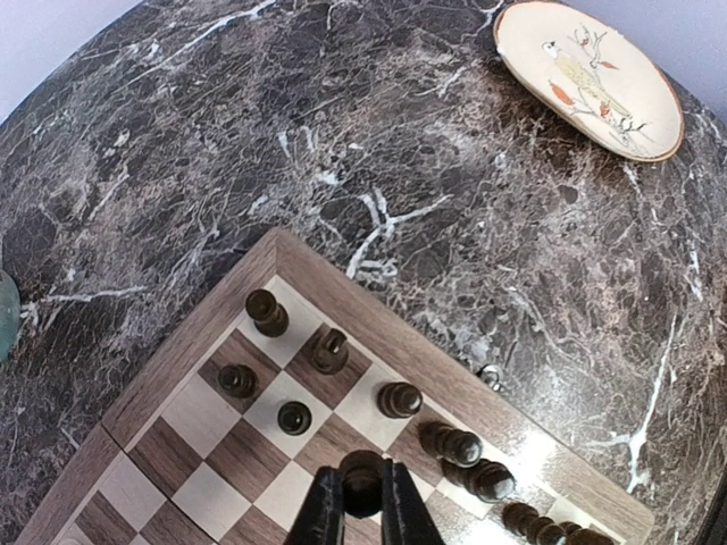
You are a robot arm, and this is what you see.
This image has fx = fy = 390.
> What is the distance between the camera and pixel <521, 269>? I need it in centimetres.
Approx. 22.5 centimeters
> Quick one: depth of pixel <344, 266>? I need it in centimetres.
Approx. 22.2 centimeters
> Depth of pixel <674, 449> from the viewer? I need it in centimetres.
Approx. 18.8 centimeters
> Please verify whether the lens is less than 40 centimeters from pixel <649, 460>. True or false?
True
